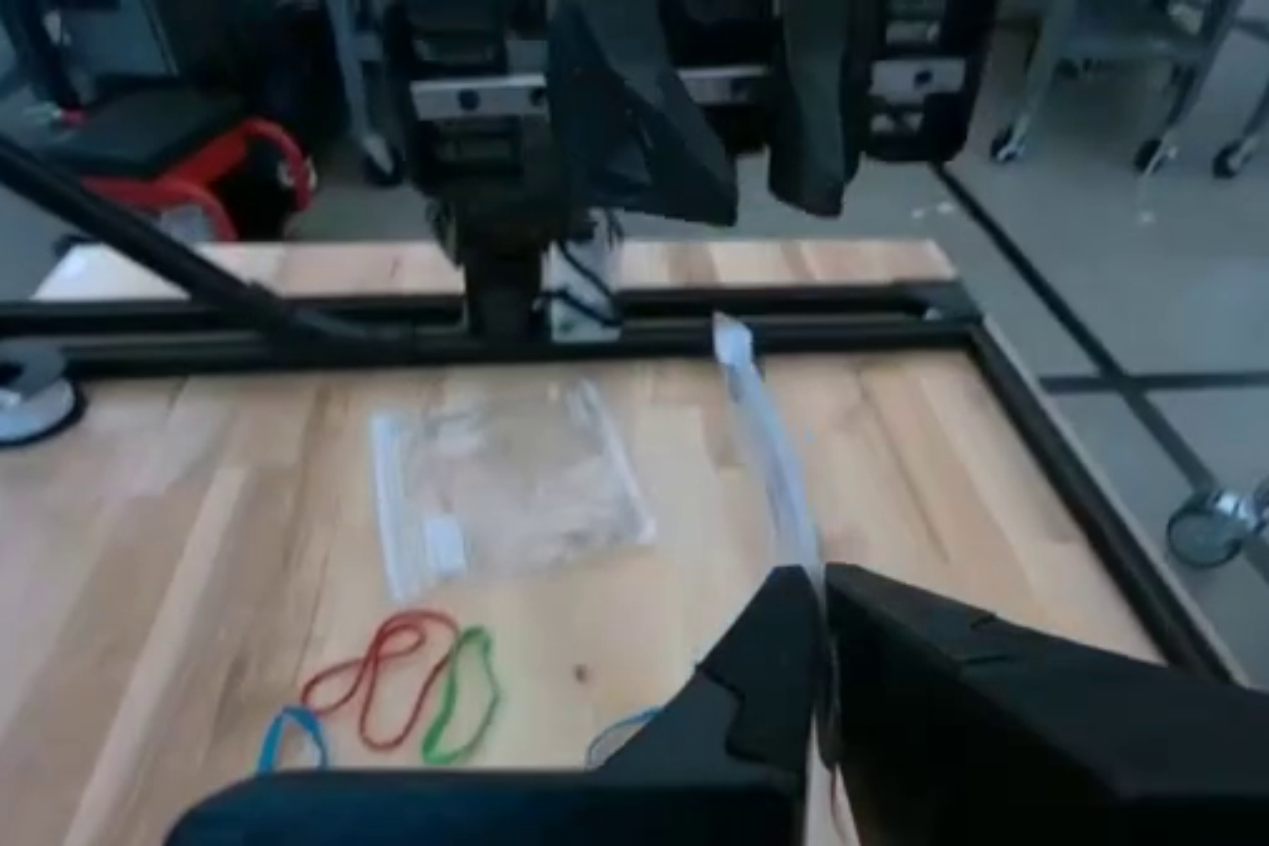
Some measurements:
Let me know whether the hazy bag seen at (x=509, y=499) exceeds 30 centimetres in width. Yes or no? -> No
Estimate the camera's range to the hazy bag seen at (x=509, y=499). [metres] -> ~0.505 metres
